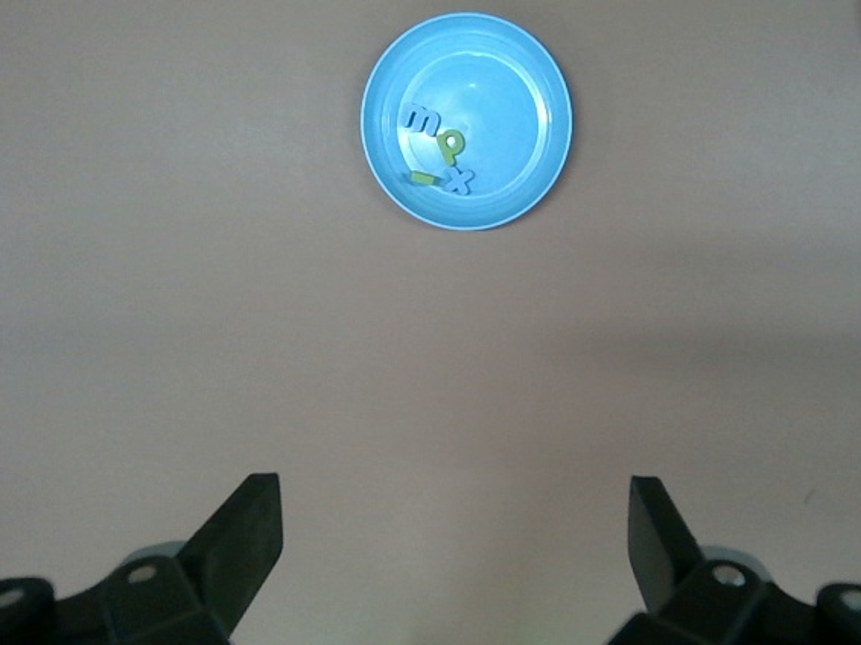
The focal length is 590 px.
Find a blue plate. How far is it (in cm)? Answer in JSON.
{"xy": [464, 104], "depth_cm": 56.8}
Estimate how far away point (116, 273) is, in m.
0.612
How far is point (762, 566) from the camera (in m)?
0.641
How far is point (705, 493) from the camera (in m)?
0.630
